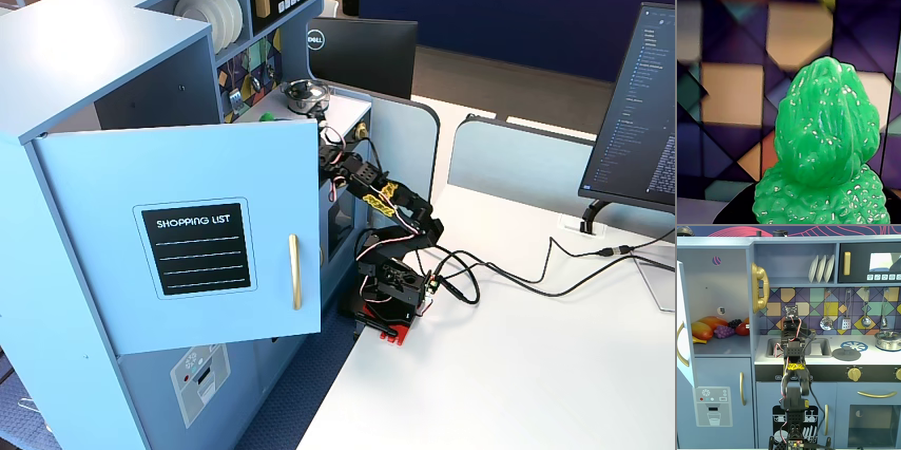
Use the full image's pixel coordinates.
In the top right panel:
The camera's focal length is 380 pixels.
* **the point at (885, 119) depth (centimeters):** 54
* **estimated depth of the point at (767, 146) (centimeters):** 56
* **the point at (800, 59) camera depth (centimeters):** 51
